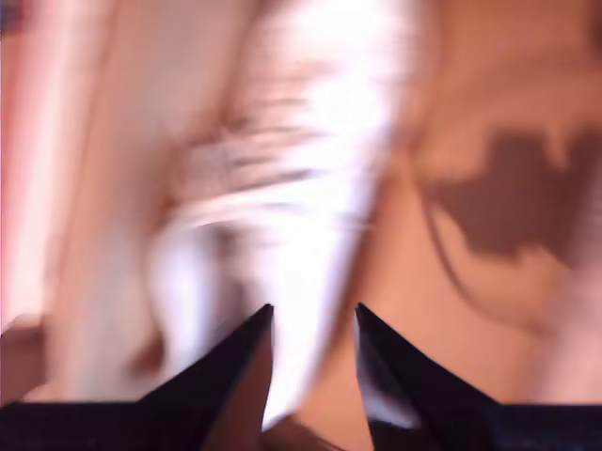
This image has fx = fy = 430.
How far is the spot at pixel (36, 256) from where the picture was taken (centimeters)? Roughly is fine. 38 centimeters
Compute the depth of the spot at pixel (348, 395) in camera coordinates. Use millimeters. 278 millimeters
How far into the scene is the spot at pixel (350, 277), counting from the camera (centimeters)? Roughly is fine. 27 centimeters
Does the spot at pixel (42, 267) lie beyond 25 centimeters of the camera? Yes
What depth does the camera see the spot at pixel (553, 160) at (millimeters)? 223 millimeters
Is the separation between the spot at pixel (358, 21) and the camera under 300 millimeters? Yes
